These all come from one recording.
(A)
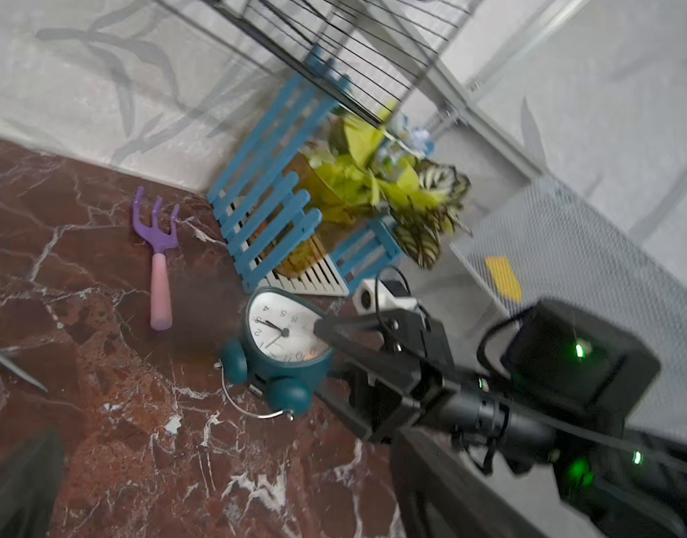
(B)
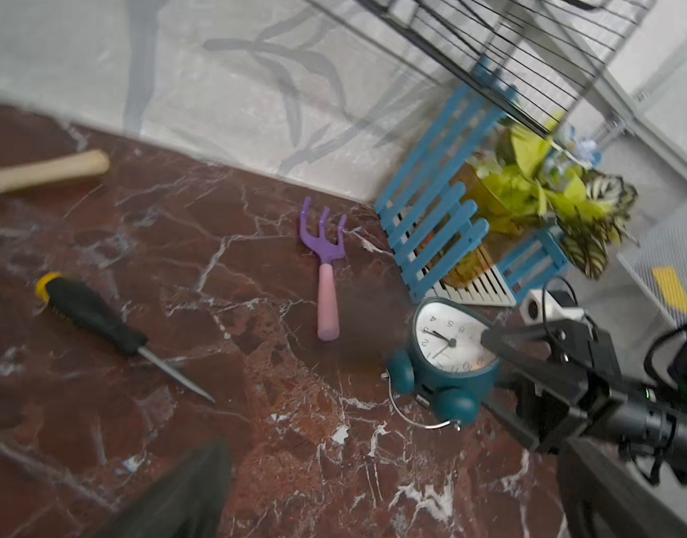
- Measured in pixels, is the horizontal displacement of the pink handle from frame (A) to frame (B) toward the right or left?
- Right
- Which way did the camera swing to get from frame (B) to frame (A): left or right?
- Right
